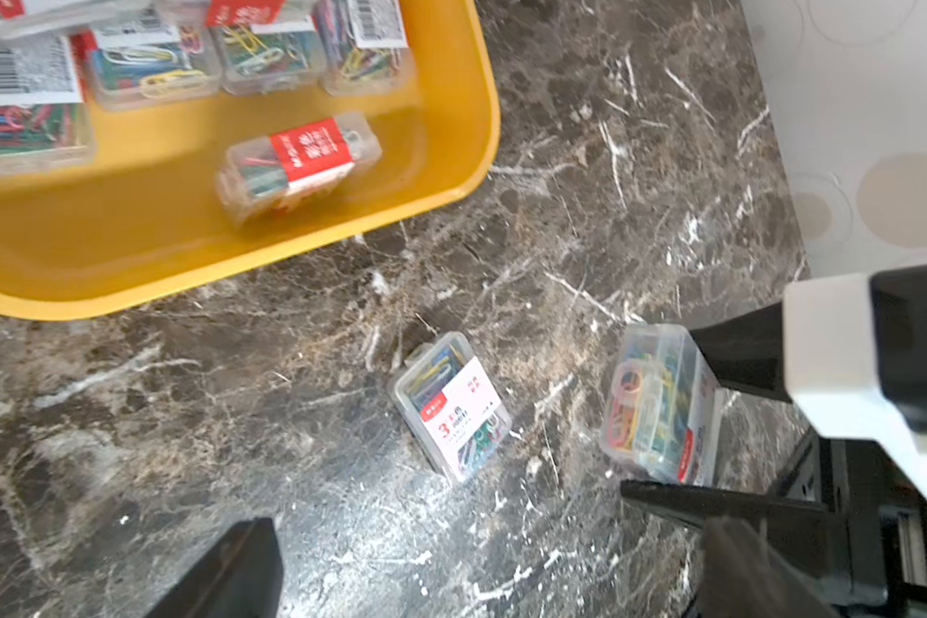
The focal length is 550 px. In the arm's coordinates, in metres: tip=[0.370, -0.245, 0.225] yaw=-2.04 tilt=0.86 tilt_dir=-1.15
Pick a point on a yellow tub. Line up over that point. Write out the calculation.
Yellow tub: at (83, 241)
Where the gripper would land: (224, 409)
Offset right in the picture ~ -0.062 m
Offset up in the picture ~ 0.069 m
Picture right, in the arm's axes = (cos(yaw), sin(yaw)) = (cos(-2.04), sin(-2.04)) = (-0.452, -0.892)
Picture up, in the arm's axes = (-sin(yaw), cos(yaw)) = (0.892, -0.452)
Move = offset right * picture right + offset up * picture up = -0.062 * (-0.452, -0.892) + 0.069 * (0.892, -0.452) = (0.090, 0.024) m
New position = tip + move = (0.370, -0.245) + (0.090, 0.024) = (0.460, -0.221) m
Length of the move = sqrt(0.090**2 + 0.024**2) = 0.093 m
Lined up before the move (within 0.02 m)? 0.093 >= 0.02, so no
